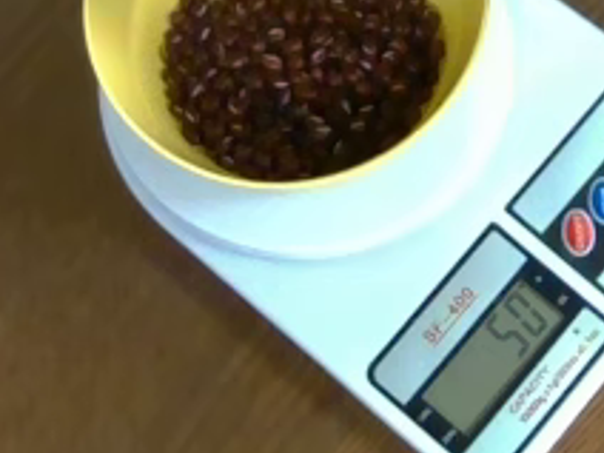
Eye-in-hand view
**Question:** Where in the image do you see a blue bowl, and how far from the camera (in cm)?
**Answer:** I don't see a blue bowl.

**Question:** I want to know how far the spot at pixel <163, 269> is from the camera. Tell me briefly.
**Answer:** The z-distance from the camera to the spot at pixel <163, 269> is 34.3cm.

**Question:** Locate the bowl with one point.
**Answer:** <126, 29>

